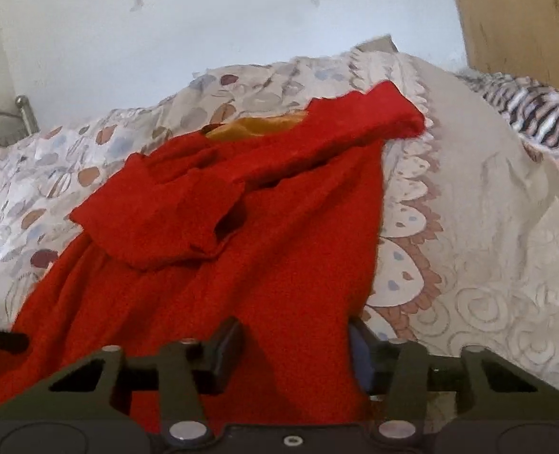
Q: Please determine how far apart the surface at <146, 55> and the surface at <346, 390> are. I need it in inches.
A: 69.4in
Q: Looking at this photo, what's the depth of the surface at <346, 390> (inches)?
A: 4.4in
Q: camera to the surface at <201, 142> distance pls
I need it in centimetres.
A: 48.5cm
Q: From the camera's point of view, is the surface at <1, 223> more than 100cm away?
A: No
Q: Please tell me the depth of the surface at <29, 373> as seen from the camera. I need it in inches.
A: 7.1in
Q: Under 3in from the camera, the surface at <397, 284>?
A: No
